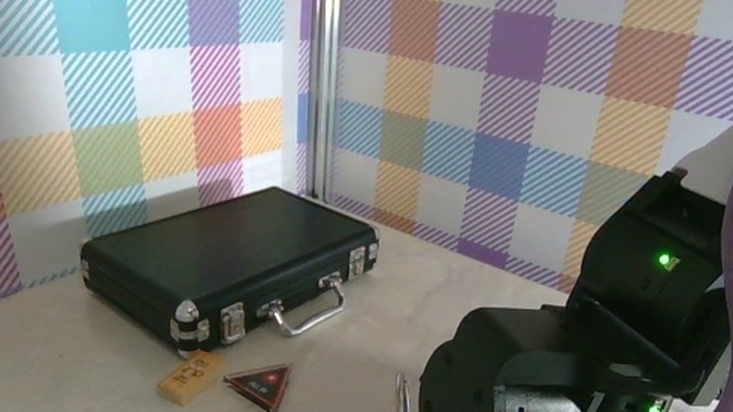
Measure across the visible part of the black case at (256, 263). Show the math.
Physical size ≈ 31.5 cm
Edge pixels: (116, 304), (375, 230)
Apparent size = sqrt((375 - 116)^2 + (304 - 230)^2) = 269 px
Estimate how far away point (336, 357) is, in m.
0.61
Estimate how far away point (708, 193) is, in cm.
26.8
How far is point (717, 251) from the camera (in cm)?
24.8
